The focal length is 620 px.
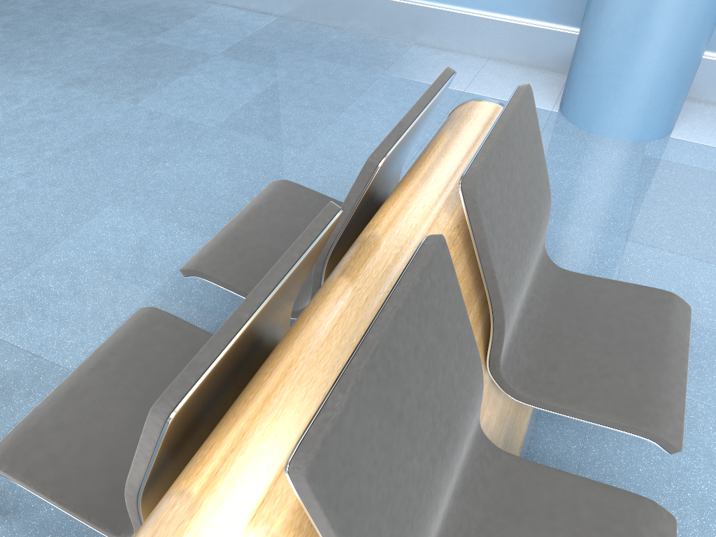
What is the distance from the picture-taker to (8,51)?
3670mm

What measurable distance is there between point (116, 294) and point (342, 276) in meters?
1.33

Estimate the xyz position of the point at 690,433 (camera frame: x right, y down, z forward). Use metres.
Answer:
(0.97, 0.48, 1.81)

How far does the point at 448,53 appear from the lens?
3.87 m

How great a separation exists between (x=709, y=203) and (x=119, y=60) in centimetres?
321

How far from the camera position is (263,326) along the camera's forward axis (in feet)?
3.49

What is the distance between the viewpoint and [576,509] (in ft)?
3.92

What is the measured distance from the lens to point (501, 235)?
128cm

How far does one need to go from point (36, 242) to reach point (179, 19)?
238 cm

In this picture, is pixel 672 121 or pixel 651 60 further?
pixel 672 121

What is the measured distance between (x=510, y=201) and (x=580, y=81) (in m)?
2.10

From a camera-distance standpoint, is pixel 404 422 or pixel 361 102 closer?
pixel 404 422

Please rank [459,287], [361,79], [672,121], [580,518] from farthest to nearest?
1. [361,79]
2. [672,121]
3. [580,518]
4. [459,287]

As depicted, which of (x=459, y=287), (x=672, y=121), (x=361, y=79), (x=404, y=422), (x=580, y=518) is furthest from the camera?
(x=361, y=79)

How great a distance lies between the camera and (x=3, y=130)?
2979 mm

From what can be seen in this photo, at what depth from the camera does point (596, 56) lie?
9.73ft

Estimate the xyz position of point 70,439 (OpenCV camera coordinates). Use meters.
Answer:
(-0.59, 0.35, 1.26)

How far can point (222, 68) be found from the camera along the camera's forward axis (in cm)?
359

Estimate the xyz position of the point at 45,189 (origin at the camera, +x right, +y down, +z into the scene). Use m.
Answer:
(-1.32, -0.33, 2.62)

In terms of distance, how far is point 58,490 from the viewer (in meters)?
1.19

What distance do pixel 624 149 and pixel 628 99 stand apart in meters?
0.24

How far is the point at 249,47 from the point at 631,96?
7.33 feet

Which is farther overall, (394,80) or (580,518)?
(394,80)
